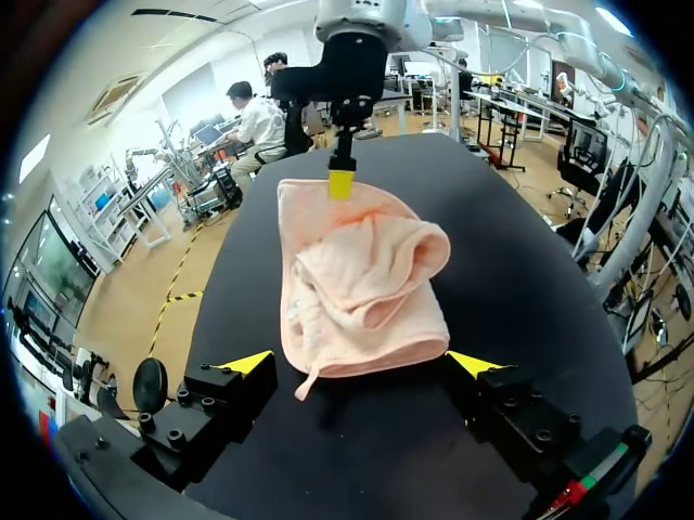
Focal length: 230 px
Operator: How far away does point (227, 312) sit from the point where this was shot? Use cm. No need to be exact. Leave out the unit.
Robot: 33
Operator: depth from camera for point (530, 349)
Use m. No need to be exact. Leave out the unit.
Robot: 0.21
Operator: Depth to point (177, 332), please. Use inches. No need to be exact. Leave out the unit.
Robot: 49
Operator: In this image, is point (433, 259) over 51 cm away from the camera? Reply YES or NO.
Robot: NO
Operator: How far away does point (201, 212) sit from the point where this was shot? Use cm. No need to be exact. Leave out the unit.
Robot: 209
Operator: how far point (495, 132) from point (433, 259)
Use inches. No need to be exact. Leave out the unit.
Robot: 141
